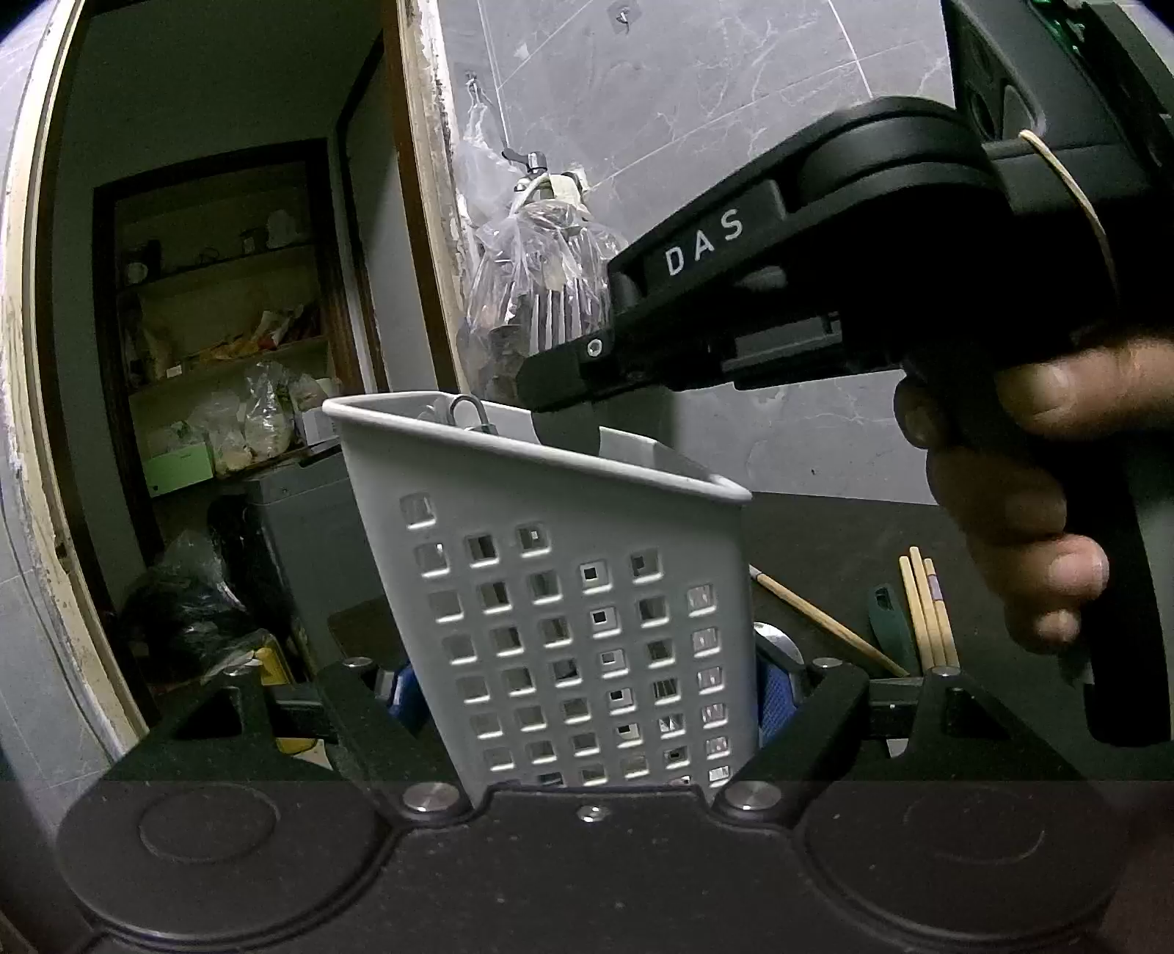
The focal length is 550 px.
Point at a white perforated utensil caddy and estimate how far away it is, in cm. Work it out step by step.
Location: (569, 597)
Edges: (390, 601), (748, 589)
Apparent span = sqrt((748 - 390)**2 + (601 - 589)**2) = 358 px
Physical span ~ 7.0 cm
Distance from the camera = focal length * physical span / apparent span = 550 * 7.0 / 358 = 10.8 cm
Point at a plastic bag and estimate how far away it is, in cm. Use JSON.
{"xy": [540, 286], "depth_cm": 55.9}
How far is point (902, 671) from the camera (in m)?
0.242
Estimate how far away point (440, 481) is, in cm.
9.6
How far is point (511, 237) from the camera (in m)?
0.579
